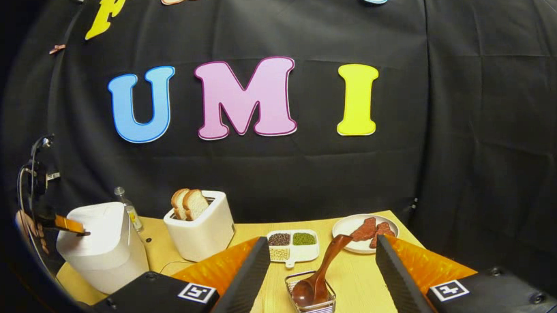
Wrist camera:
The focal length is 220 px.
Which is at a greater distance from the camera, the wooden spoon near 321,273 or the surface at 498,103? surface at 498,103
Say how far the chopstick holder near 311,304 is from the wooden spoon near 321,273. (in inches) 2.9
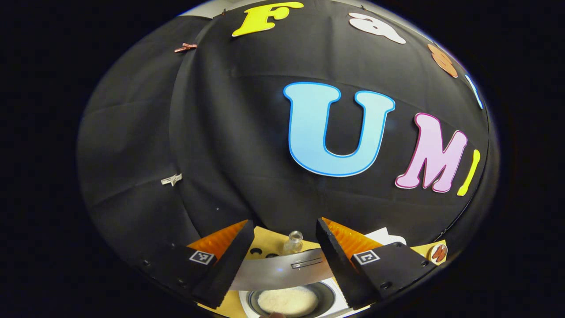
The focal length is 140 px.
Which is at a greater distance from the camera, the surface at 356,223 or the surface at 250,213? surface at 250,213
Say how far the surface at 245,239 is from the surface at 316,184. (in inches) 13.6
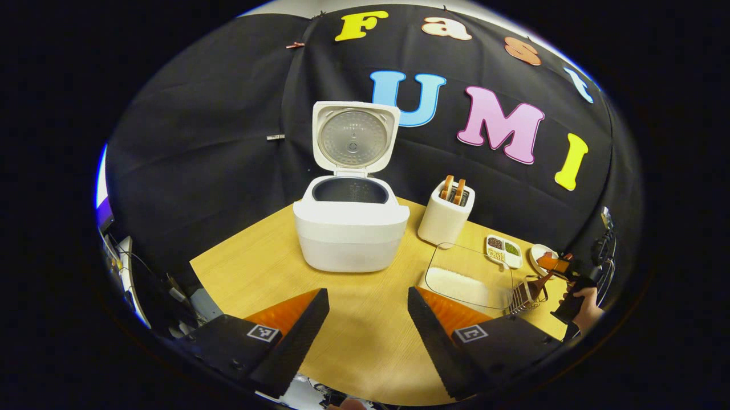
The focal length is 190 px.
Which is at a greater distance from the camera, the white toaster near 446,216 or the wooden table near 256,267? white toaster
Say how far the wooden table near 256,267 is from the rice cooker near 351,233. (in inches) 11.6
